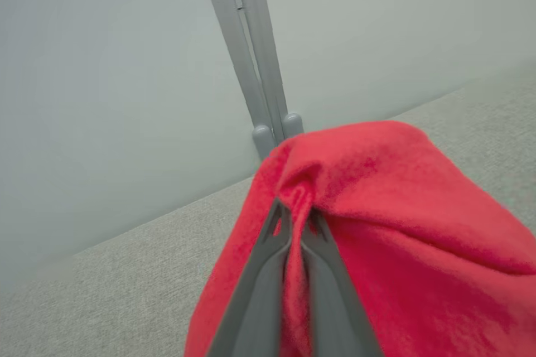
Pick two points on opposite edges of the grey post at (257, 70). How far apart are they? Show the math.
Physical span ≈ 7.5 cm
Opposite edges: (237, 77), (279, 64)
Span in pixels = √((279 − 237)² + (77 − 64)²) = 44 px
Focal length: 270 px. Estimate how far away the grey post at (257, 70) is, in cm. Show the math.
Distance from the camera = focal length × physical span ÷ span in pixels = 270 × 7.5 ÷ 44 = 46.0 cm
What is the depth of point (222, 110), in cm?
48.7
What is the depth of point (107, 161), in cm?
46.1
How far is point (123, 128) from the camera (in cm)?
44.8
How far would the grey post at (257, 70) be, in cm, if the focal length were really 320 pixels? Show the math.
Distance from the camera = focal length × physical span ÷ span in pixels = 320 × 7.5 ÷ 44 = 54.5 cm
